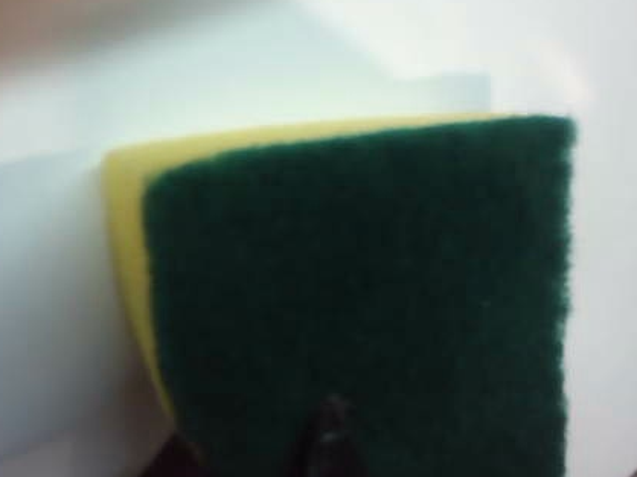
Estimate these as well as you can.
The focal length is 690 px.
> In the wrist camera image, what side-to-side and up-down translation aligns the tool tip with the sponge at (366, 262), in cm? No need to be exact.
right 1, up 2
